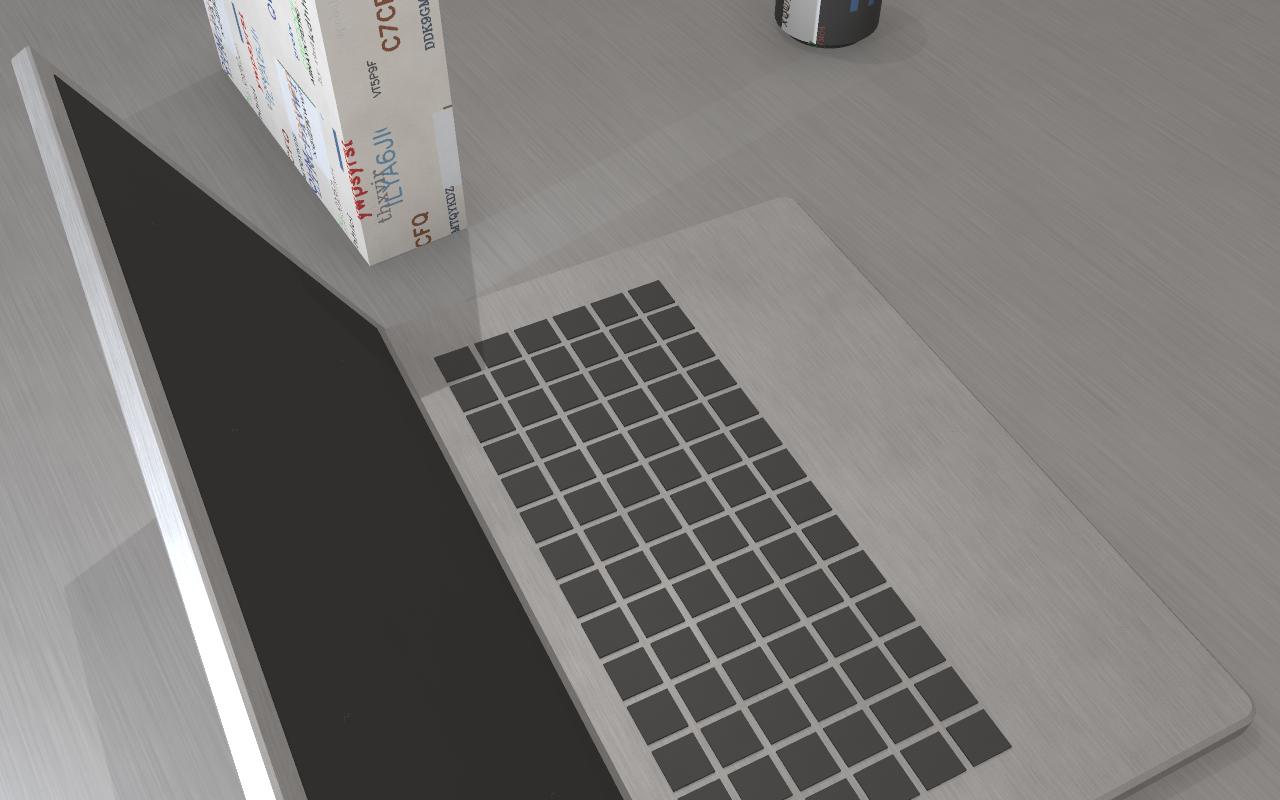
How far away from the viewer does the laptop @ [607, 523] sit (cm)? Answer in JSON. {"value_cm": 50.6}
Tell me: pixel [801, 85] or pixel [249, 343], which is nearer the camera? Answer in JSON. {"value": "pixel [249, 343]"}
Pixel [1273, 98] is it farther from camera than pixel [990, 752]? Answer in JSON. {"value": true}
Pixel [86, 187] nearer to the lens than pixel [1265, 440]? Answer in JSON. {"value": true}
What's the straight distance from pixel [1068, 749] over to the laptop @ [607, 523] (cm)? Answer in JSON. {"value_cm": 18.6}
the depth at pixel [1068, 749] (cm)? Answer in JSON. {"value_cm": 44.3}
